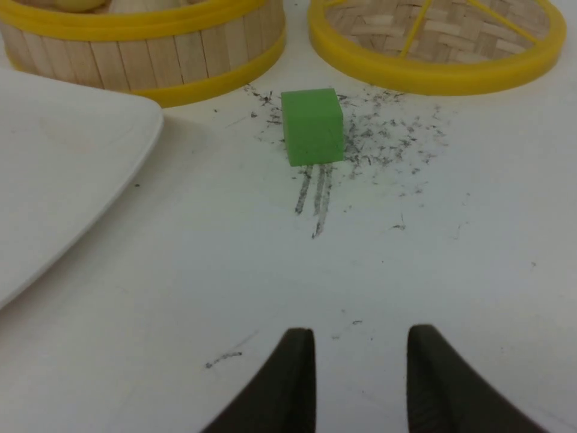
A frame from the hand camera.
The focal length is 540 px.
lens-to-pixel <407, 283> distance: 270 mm
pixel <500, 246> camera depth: 285 mm
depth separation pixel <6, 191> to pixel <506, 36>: 76 mm
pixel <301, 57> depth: 455 mm
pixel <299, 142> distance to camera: 336 mm
